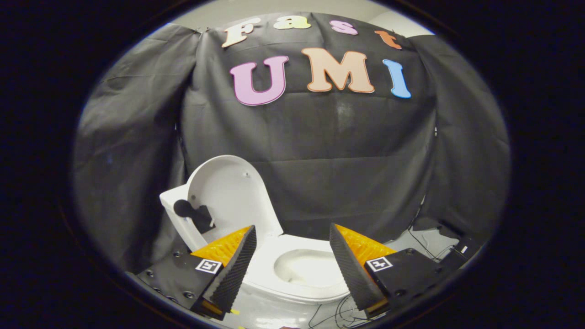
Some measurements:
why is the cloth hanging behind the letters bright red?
it's not red, it's black
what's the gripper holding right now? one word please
nothing
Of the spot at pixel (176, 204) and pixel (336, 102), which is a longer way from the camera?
pixel (336, 102)
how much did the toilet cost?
can't tell from the photo
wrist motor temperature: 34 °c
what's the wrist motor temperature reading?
it's 34 °c
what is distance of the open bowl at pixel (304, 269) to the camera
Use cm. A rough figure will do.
44
